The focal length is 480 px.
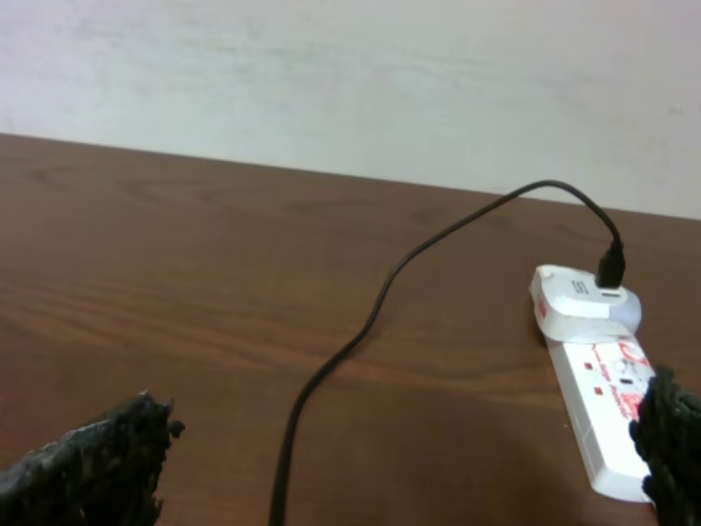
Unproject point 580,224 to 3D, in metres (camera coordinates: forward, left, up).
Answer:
(0.538, -0.272, 0.046)

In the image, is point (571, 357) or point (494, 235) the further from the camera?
point (494, 235)

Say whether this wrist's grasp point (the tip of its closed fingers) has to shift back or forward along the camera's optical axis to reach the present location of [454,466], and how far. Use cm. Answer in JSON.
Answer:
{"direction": "forward", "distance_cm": 17.7}

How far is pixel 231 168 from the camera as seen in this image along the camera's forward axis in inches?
24.45

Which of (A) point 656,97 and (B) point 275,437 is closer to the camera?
(B) point 275,437

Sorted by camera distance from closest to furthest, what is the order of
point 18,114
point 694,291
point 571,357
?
1. point 571,357
2. point 694,291
3. point 18,114

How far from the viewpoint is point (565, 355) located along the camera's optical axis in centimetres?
32.1

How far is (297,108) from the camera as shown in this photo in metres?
0.581

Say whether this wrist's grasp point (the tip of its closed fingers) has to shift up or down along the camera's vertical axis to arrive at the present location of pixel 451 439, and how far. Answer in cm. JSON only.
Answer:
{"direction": "down", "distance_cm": 7.4}

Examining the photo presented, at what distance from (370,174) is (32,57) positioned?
17.00 inches

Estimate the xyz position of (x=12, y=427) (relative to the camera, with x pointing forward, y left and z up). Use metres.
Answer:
(0.289, 0.194, -0.095)

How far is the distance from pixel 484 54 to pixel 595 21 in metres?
0.119

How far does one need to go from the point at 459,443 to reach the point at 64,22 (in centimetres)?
62.6

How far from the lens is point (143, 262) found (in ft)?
1.434

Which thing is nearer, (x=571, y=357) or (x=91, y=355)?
(x=571, y=357)

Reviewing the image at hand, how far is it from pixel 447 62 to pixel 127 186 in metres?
0.392

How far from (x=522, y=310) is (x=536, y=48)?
0.991ft

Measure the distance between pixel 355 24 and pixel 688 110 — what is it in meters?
0.392

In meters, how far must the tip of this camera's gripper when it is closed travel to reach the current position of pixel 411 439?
0.207

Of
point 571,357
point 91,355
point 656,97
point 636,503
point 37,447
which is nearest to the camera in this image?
point 636,503

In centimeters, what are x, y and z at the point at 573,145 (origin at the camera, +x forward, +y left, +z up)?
(54.9, -26.9, 14.2)

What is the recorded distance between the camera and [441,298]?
1.333 feet

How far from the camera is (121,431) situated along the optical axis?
0.081 meters

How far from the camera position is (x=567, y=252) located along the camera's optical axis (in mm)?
484

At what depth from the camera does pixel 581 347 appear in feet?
1.064

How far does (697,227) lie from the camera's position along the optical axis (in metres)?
0.554

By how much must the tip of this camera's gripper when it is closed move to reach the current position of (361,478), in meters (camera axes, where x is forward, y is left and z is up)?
(0.170, 0.001, -0.086)
